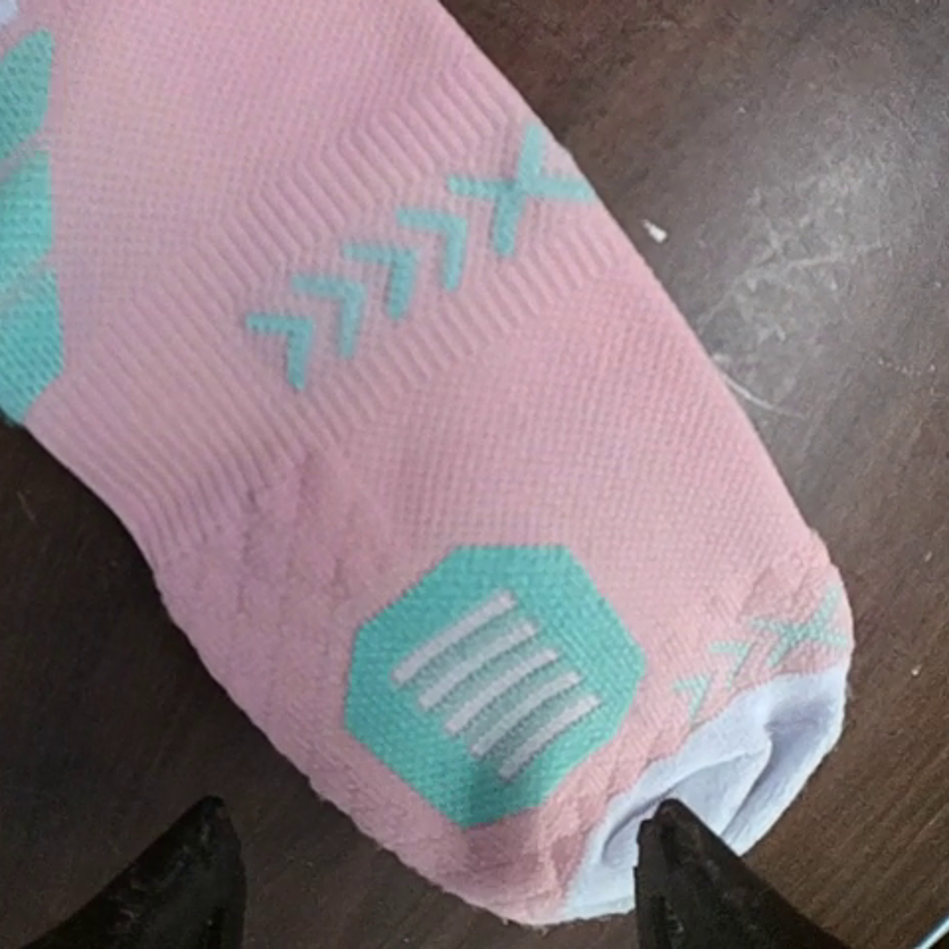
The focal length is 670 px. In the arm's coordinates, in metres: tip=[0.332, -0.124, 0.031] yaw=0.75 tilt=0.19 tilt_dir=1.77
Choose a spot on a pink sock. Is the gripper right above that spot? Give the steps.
Pink sock: at (376, 396)
Spot straight below the gripper: (432, 798)
Error right in the image ≈ -0.007 m
Error up in the image ≈ 0.066 m
Image right, in the arm's axes = (cos(yaw), sin(yaw)) = (cos(0.75), sin(0.75)) = (0.732, 0.682)
Image up, in the arm's axes = (-sin(yaw), cos(yaw)) = (-0.682, 0.732)
Move = error right × image right + error up × image up = -0.007 × (0.732, 0.682) + 0.066 × (-0.682, 0.732) = (-0.050, 0.044) m
New position = tip + move = (0.332, -0.124) + (-0.050, 0.044) = (0.282, -0.080) m
Distance to move = √((-0.050)² + 0.044²) = 0.067 m
Lined up (within 0.02 m)? 0.067 ≥ 0.02, so no
